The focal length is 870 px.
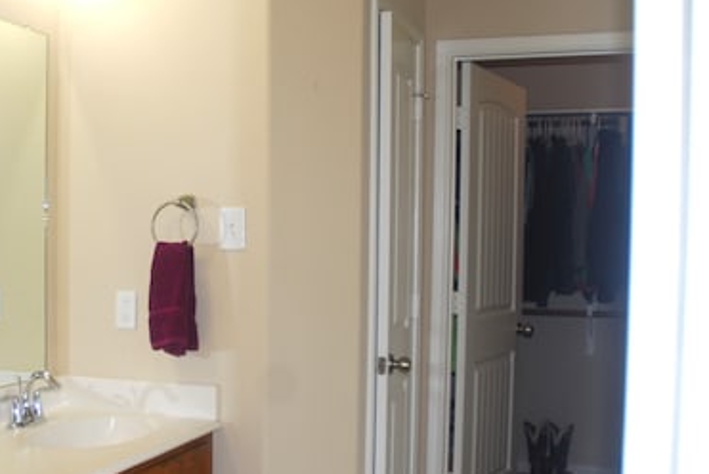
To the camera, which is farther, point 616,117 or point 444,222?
point 616,117

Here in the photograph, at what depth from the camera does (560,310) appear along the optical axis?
4940 millimetres

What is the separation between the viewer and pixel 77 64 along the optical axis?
8.87 feet

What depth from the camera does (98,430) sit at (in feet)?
8.18

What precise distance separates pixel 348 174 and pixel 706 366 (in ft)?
6.47

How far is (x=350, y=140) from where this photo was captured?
2.67 metres

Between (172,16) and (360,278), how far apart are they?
3.19 feet

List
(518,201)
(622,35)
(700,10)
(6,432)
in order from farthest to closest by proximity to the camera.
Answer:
(518,201) → (622,35) → (6,432) → (700,10)

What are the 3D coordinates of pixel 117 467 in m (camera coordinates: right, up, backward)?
(-0.57, -0.55, -2.02)

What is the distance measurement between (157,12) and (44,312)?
3.23ft

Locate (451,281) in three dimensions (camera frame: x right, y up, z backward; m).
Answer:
(0.39, -0.18, -3.56)

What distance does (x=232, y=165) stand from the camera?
2577mm

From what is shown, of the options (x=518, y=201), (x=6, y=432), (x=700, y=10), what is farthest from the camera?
(x=518, y=201)

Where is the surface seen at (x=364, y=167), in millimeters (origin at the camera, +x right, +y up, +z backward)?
(27, 213, -2709)

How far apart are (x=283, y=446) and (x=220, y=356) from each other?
327 mm

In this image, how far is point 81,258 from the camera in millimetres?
2690

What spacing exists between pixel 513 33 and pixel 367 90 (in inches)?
42.6

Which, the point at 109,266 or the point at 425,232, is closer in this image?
the point at 109,266

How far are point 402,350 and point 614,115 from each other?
2.38 metres

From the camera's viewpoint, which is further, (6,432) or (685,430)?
(6,432)

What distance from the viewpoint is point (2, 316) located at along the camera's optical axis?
8.03ft

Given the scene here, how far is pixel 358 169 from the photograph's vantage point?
2.68 metres

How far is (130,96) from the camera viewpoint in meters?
2.66
